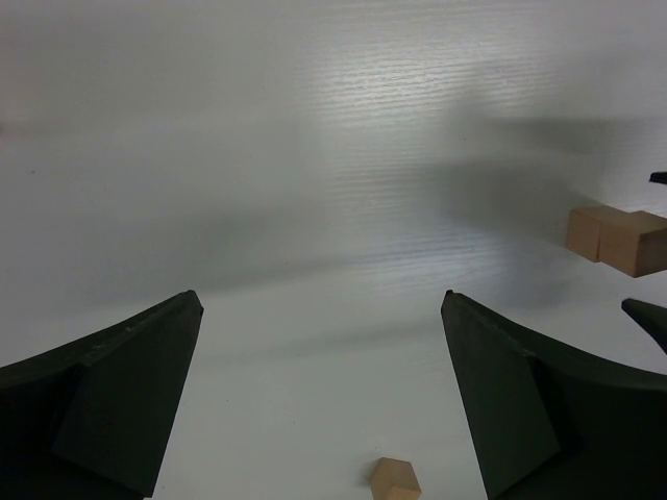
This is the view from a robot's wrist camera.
> State the position of the tower relative to the fingertips of the gripper as x, y, z values in cm, with the camera axes being x right, y down, z forward.
(18.2, -2.6, 10.5)
